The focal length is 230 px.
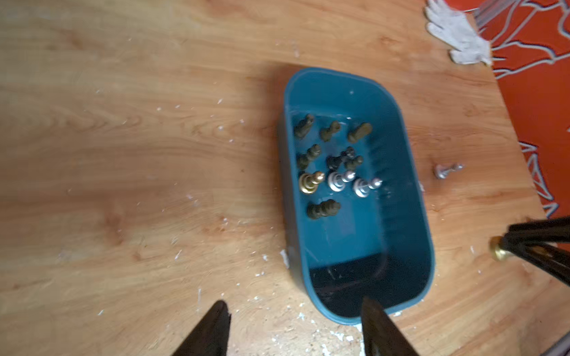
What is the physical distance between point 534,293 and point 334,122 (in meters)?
0.503

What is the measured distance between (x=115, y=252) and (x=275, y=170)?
17.1 centimetres

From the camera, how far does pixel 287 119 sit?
0.228 m

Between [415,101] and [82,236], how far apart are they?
1.645 feet

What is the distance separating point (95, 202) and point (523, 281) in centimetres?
66.4

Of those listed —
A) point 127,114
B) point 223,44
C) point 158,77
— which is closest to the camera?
point 127,114

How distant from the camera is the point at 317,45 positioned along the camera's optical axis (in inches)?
14.13

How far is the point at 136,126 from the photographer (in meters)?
0.235

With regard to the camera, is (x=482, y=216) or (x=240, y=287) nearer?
(x=240, y=287)

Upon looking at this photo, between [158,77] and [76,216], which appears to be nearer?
[76,216]

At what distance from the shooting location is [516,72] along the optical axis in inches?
21.77

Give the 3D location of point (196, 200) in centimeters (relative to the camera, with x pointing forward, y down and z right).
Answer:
(23.7, 2.2, -9.0)

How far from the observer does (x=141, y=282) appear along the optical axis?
0.668 feet

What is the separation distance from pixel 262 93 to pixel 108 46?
16.6 centimetres

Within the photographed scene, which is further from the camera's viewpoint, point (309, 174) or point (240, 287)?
point (309, 174)

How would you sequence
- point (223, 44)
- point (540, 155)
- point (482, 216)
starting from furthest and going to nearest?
1. point (540, 155)
2. point (482, 216)
3. point (223, 44)

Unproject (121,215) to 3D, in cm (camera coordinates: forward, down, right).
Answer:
(21.2, 3.2, -14.8)

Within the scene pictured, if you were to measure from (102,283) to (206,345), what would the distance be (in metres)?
0.181

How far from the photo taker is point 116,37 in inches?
9.89

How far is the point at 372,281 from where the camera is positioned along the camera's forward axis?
0.278 metres

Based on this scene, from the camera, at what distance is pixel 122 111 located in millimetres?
234

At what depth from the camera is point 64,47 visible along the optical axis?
230 mm

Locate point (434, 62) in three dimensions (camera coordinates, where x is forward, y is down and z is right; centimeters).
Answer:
(47.7, -22.9, 31.9)
